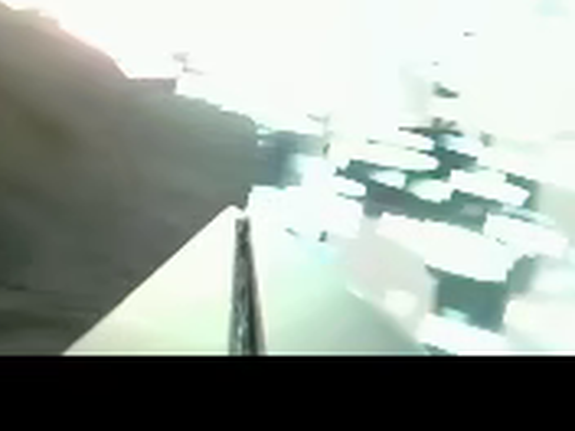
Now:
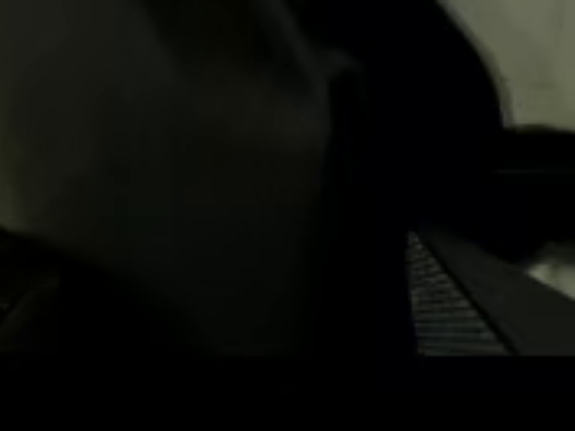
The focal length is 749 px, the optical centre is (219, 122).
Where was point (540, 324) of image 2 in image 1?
on the gripper
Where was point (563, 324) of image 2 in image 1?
on the gripper
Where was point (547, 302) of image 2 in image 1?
on the gripper
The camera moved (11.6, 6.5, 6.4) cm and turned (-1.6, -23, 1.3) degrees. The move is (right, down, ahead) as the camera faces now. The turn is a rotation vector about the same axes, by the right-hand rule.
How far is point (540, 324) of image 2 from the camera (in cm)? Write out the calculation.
Match in image 1: it moves with the camera, so can't triangulate
Depth ≈ 11.1 cm
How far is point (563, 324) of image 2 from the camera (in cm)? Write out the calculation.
Match in image 1: it moves with the camera, so can't triangulate
Depth ≈ 11.1 cm
